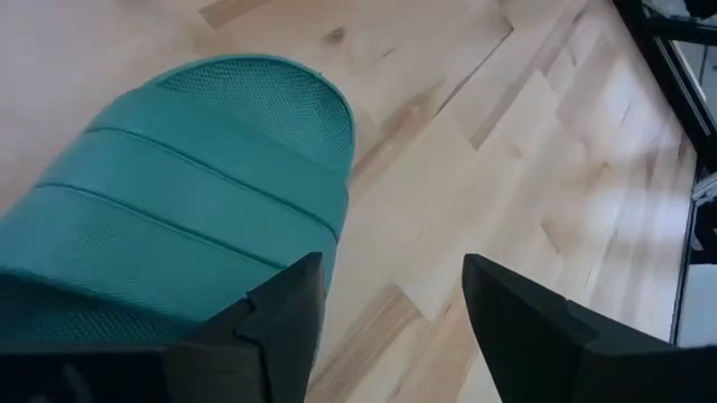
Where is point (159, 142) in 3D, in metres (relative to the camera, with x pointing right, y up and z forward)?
(-0.064, 0.020, 0.114)

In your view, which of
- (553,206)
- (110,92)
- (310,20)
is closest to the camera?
(110,92)

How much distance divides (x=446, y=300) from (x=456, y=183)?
83mm

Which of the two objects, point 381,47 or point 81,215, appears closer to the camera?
point 81,215

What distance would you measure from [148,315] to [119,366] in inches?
2.82

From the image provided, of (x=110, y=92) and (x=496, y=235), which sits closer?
(x=110, y=92)

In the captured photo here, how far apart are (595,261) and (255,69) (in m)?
0.34

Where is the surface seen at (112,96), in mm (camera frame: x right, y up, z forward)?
(-108, 47, 156)

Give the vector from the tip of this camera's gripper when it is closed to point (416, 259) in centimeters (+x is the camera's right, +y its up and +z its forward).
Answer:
(2.4, -1.5, 11.8)

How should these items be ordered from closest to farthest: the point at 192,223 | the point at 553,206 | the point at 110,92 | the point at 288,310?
the point at 288,310
the point at 192,223
the point at 110,92
the point at 553,206

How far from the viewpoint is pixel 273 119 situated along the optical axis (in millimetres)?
164

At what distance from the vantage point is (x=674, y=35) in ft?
1.71

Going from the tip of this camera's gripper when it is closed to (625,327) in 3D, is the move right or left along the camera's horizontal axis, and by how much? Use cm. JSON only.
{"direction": "right", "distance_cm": 3.7}

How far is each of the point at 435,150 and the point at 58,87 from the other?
20.6 centimetres

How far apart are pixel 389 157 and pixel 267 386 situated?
0.18 meters

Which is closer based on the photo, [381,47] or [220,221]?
[220,221]

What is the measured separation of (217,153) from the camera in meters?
0.12

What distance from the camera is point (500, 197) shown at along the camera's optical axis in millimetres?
284

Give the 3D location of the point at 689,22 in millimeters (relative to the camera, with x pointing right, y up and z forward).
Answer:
(460, 256, 505)

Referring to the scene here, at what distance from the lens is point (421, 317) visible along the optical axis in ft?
0.73

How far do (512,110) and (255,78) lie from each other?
9.40 inches

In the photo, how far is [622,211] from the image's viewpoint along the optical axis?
0.39 meters

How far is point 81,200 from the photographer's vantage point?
0.321 feet

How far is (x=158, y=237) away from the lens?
103 mm

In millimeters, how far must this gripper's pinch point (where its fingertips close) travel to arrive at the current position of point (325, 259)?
38

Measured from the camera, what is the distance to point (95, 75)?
0.504ft

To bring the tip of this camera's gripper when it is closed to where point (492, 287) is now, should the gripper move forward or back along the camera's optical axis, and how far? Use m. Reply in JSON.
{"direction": "back", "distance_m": 0.023}
